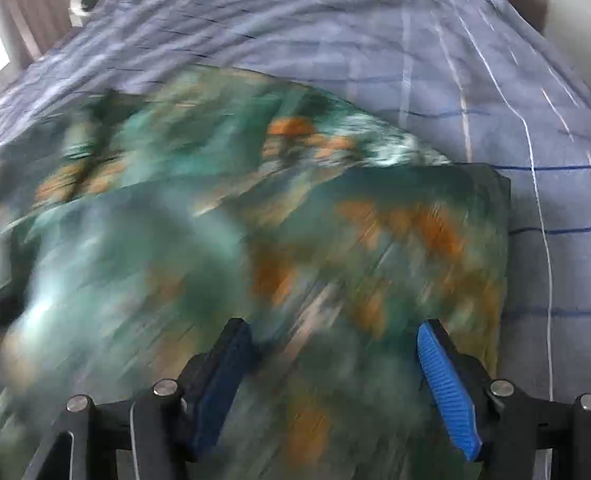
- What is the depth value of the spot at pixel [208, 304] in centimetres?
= 12.1
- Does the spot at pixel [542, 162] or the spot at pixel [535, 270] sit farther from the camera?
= spot at pixel [542, 162]
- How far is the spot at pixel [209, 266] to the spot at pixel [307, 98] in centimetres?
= 14.1
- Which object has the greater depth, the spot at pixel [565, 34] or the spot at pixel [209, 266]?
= spot at pixel [565, 34]
